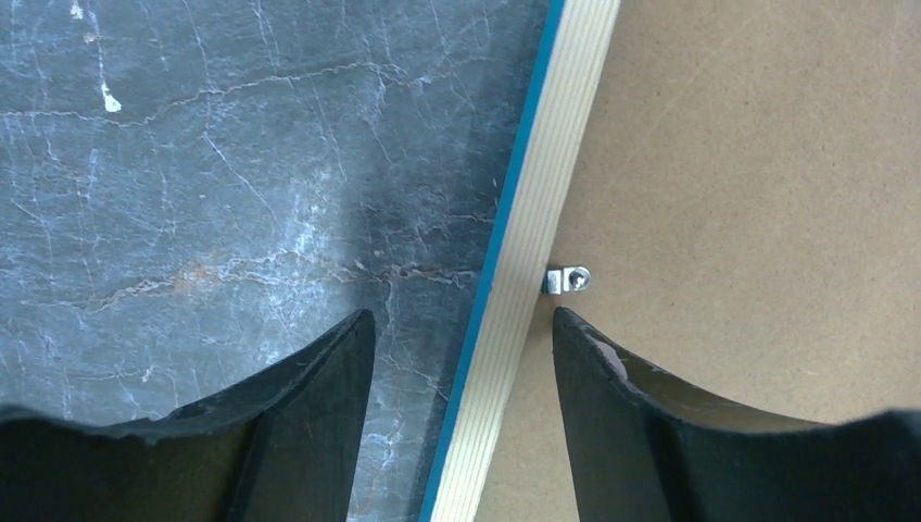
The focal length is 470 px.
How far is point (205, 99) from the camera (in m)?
0.14
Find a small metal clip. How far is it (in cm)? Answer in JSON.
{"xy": [567, 280], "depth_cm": 15.5}
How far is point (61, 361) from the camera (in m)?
0.15
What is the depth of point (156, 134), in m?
0.14
